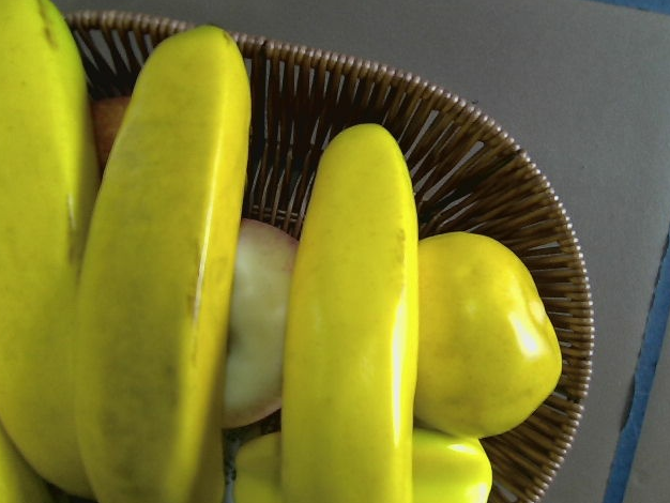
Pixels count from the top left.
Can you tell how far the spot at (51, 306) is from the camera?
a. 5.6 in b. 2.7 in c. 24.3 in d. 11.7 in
a.
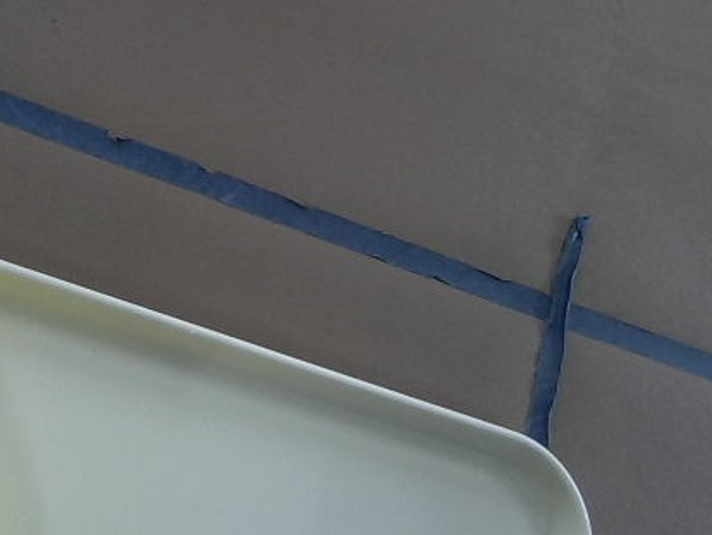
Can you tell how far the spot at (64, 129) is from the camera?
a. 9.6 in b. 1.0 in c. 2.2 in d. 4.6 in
a.
